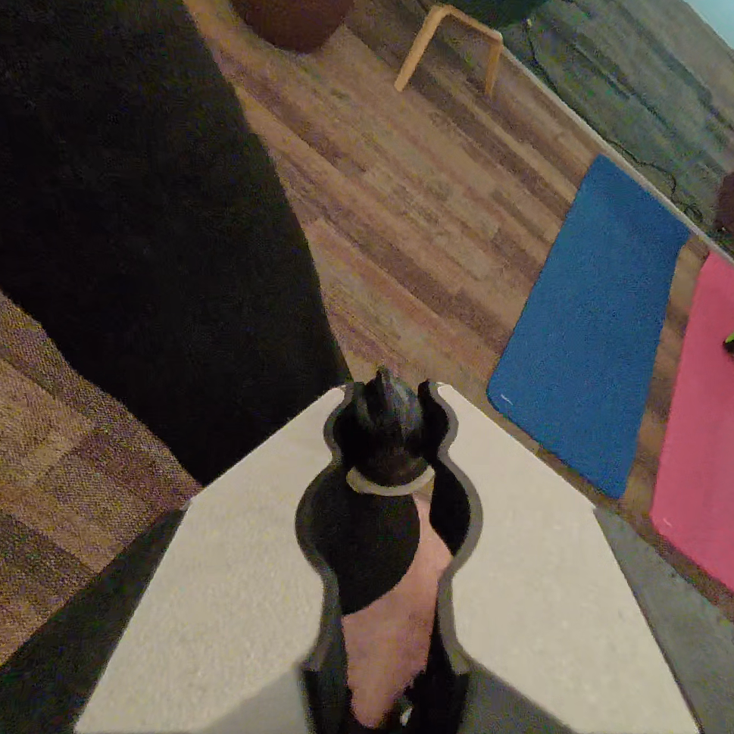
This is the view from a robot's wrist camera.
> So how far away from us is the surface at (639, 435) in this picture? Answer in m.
The surface at (639, 435) sits about 2.200 metres away.
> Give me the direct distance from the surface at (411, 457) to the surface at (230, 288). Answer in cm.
~10.1 centimetres
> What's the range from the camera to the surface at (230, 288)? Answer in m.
About 0.199 metres.
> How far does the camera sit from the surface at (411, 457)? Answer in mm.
124 millimetres.
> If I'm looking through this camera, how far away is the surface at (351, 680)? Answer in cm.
It's 27.5 centimetres away.
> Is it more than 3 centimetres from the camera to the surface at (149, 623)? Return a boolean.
true
